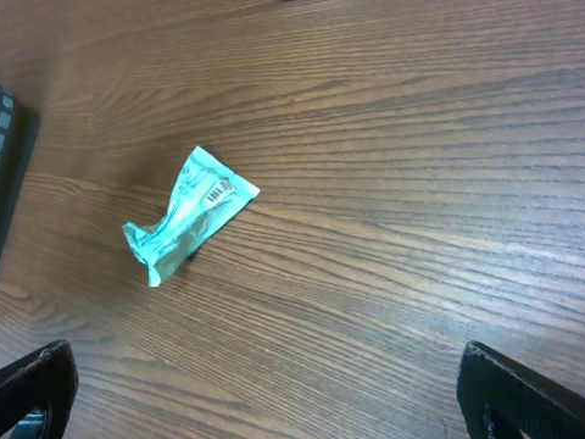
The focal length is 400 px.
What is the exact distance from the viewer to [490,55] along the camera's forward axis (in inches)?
11.51

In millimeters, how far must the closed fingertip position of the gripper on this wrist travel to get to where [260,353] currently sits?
242

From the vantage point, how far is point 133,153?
459 millimetres

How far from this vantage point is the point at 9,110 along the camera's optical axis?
532 mm

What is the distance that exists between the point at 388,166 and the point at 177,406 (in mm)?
278

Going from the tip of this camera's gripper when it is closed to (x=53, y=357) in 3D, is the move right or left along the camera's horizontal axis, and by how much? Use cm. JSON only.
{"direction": "left", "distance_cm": 4.5}

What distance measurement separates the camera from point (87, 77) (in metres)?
0.55

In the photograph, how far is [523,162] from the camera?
0.27m

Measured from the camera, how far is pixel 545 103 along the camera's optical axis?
270 millimetres

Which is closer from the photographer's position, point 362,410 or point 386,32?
point 362,410

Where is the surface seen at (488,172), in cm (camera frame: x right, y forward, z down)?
(13.2, 27.6, -3.2)

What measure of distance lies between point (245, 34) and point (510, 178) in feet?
0.97

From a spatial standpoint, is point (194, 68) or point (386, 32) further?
point (194, 68)

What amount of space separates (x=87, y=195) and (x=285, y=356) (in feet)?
1.11

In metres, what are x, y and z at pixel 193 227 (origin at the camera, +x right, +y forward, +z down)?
(-0.090, 0.351, 0.007)

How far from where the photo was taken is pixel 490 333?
0.25m

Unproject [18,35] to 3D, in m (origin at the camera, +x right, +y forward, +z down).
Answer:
(-0.515, 0.701, -0.346)

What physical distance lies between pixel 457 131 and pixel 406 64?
7.3 centimetres

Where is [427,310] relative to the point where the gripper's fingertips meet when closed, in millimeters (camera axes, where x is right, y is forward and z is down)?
(97, 179, 27)

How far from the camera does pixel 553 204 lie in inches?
10.03

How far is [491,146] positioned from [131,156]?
0.38m

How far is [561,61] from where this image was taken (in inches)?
10.65

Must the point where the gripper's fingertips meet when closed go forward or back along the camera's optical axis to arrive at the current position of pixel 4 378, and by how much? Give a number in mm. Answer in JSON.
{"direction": "back", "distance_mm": 26}

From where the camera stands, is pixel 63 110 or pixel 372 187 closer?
pixel 372 187

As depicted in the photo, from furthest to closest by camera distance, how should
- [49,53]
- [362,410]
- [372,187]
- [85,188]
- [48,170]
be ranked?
1. [49,53]
2. [48,170]
3. [85,188]
4. [372,187]
5. [362,410]

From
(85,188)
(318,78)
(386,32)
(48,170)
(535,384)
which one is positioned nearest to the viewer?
(535,384)
